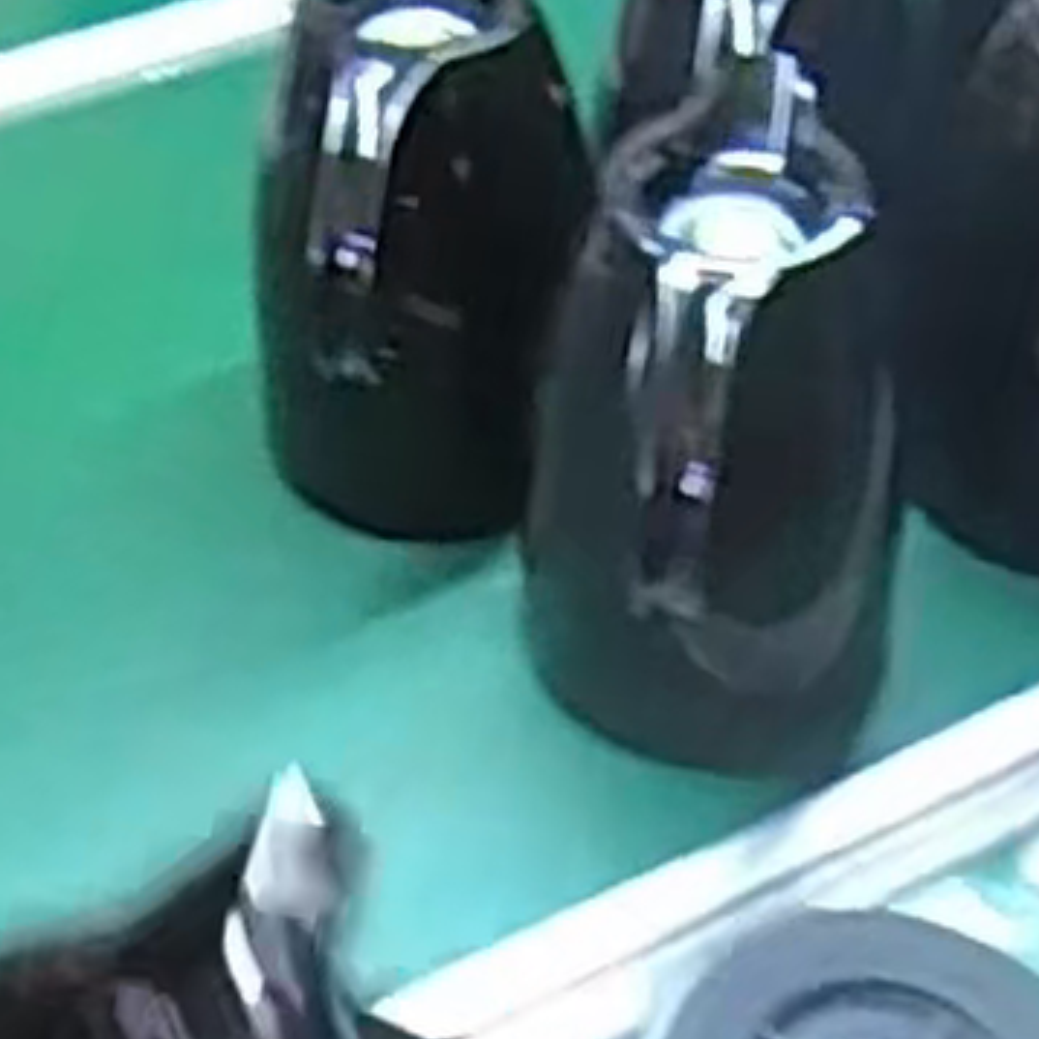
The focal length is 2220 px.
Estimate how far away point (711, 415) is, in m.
0.649
